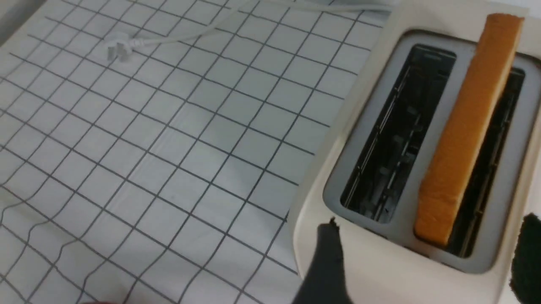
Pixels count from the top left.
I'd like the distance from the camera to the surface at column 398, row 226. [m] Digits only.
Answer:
0.212
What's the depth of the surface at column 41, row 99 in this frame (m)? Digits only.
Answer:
0.549
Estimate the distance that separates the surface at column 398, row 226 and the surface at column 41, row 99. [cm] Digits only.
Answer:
54.0
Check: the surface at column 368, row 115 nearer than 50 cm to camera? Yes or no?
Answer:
Yes
